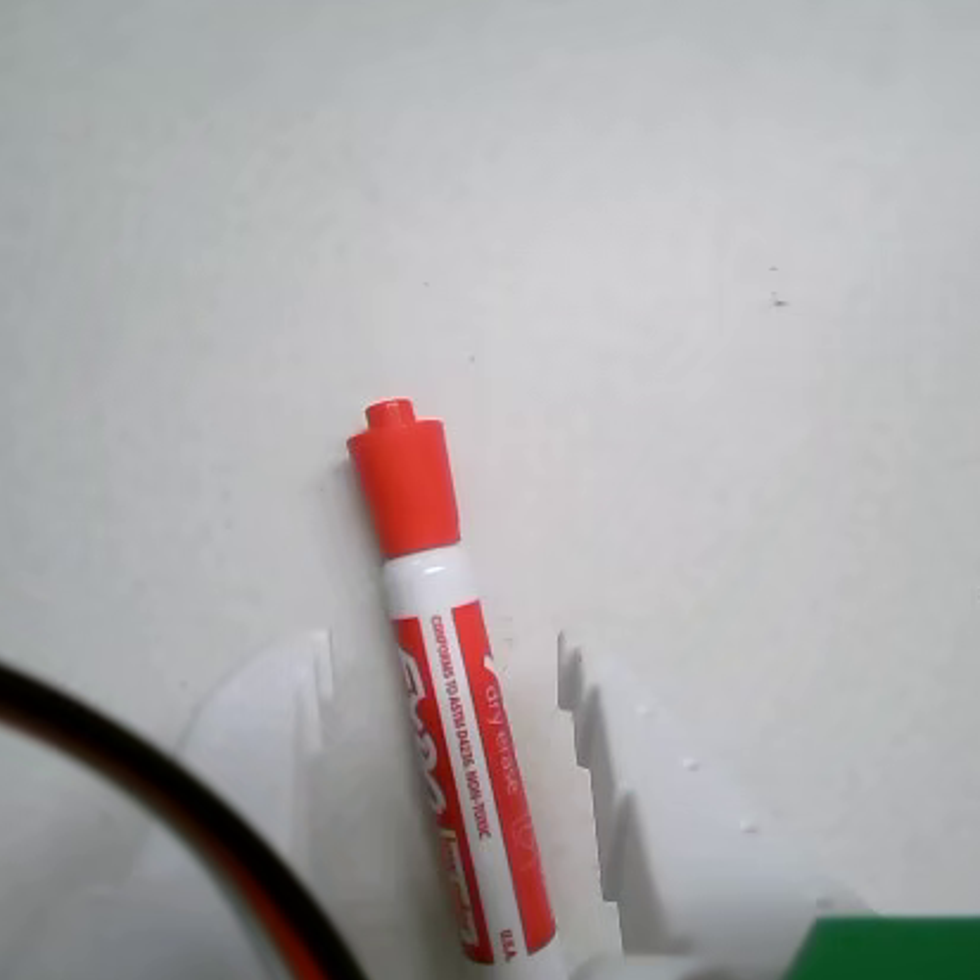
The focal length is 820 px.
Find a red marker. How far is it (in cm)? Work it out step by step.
Position in the image: (444, 705)
Endpoints: (387, 398), (513, 956)
Apparent size = sqrt((513 - 387)^2 + (956 - 398)^2) = 572 px
True size: about 11.3 cm
Depth = focal length * true size / apparent size = 820 * 11.3 / 572 = 16.2 cm
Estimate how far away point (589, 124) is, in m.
0.18
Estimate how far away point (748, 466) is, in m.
0.18
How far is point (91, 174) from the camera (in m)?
0.17
